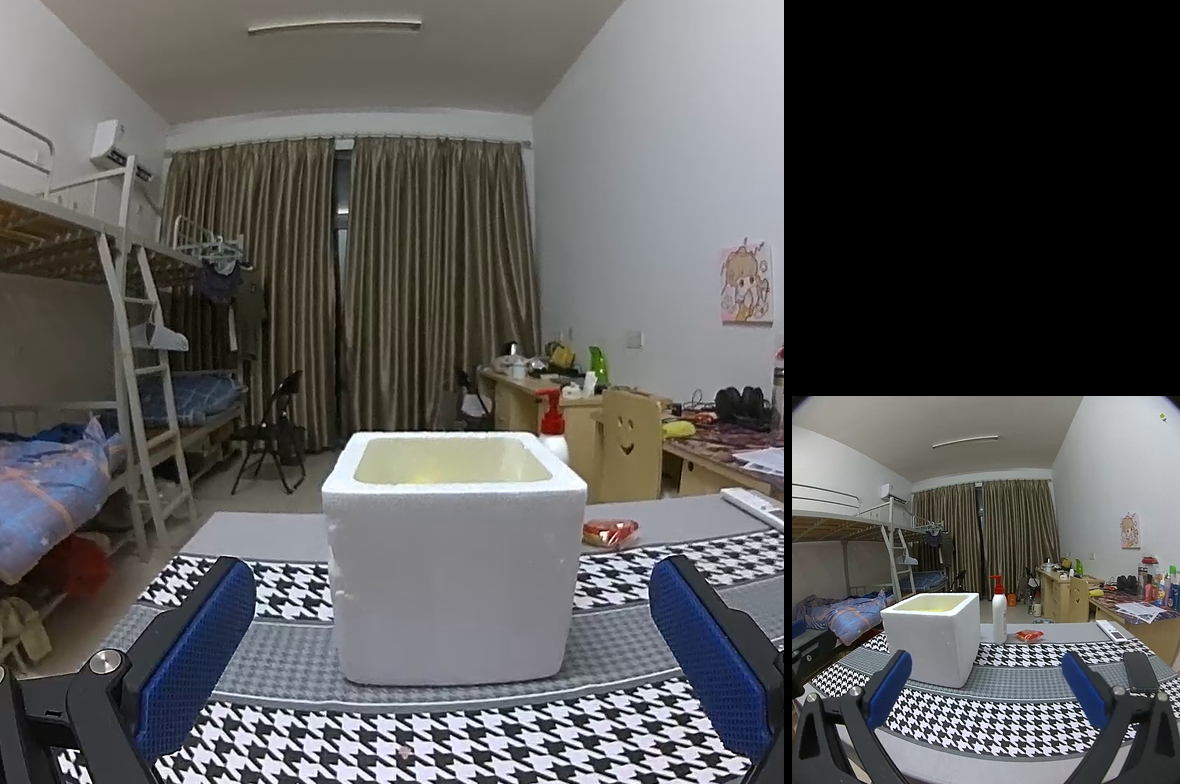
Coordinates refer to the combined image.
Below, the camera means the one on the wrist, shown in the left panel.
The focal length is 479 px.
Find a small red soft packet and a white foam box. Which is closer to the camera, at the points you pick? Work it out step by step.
Small red soft packet: pixel (611, 531), depth ≈ 56.6 cm
White foam box: pixel (456, 562), depth ≈ 30.3 cm
Depths: 30.3 < 56.6
Closer to the camera: white foam box
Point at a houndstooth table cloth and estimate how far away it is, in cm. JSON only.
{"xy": [417, 772], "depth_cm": 23.8}
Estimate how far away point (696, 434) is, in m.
1.258
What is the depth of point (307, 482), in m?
3.177
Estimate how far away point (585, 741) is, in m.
0.259
